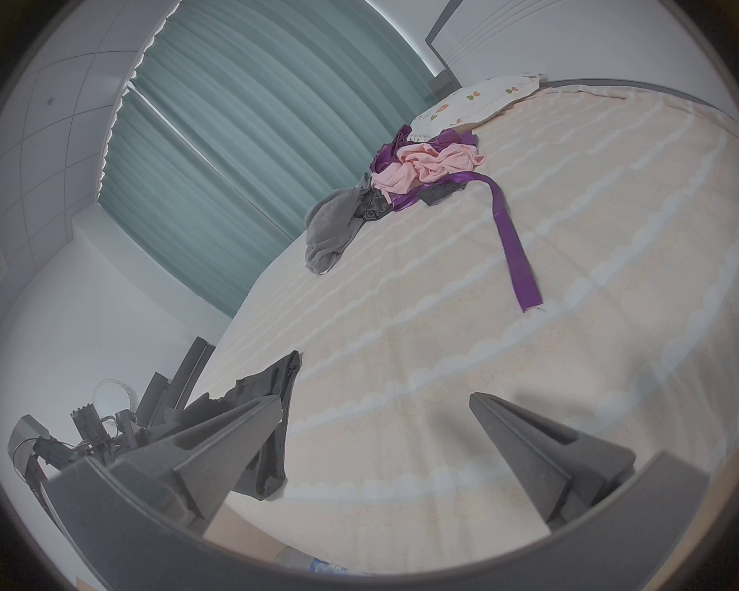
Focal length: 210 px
The depth of the spot at pixel column 313, row 259 minus the depth of the spot at pixel column 511, row 160 comes out to 207 millimetres.
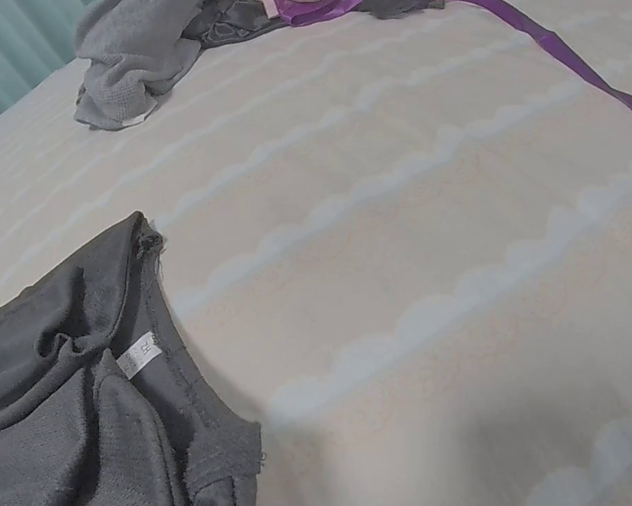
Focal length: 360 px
The depth of the spot at pixel column 40, row 277 minus the depth of the spot at pixel column 259, row 413 comes out to 83 millimetres.
